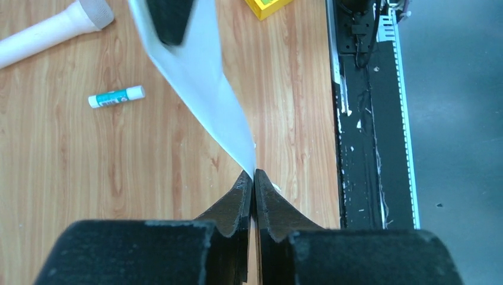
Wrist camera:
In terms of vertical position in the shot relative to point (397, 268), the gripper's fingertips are further up.
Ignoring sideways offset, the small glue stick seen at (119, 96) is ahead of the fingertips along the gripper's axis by 0.228 m.
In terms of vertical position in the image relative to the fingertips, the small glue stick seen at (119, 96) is further up.
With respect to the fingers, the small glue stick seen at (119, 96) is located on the left.
